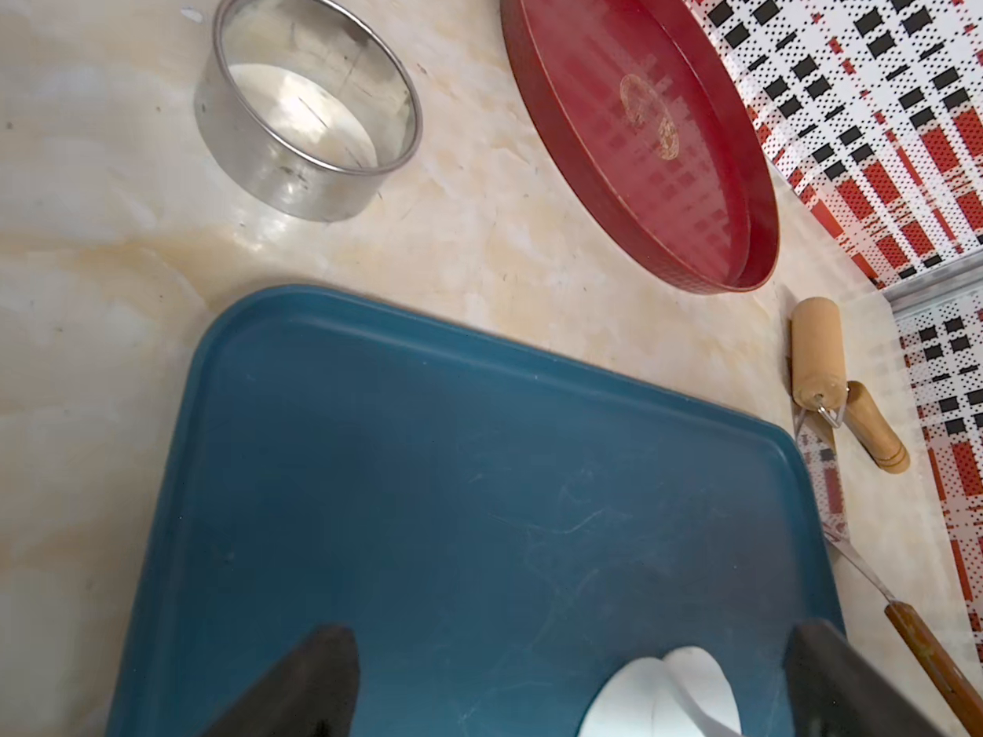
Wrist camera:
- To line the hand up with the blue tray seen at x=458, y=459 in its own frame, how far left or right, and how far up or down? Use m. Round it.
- left: 0.04 metres and down: 0.04 metres
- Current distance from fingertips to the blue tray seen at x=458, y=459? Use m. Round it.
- 0.12 metres
